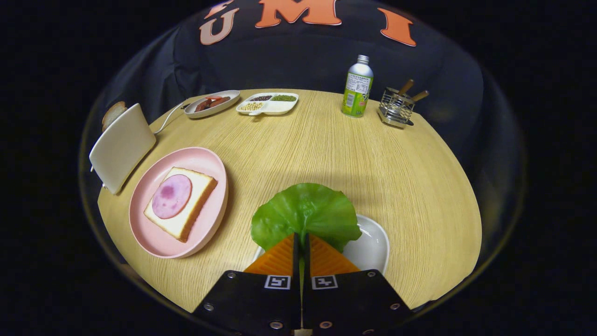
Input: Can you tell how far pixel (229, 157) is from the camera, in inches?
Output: Maybe 9.6 in.
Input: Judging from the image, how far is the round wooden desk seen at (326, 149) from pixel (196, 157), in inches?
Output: It's about 8.9 in.
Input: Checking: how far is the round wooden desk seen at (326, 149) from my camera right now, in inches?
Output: About 10.3 in.
